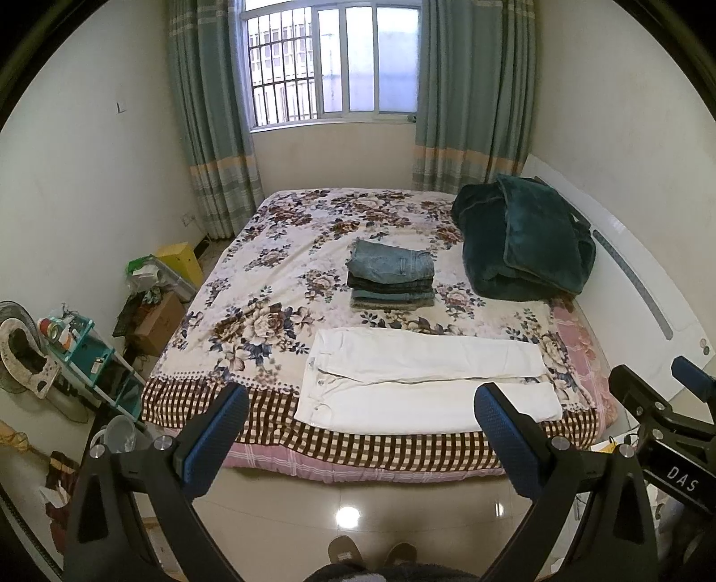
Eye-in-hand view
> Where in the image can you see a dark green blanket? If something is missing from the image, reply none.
(524, 241)
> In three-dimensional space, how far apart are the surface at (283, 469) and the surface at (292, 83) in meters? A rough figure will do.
2.3
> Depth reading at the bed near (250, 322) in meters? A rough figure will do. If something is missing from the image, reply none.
0.9
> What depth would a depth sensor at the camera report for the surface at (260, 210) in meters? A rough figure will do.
1.6
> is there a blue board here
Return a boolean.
False
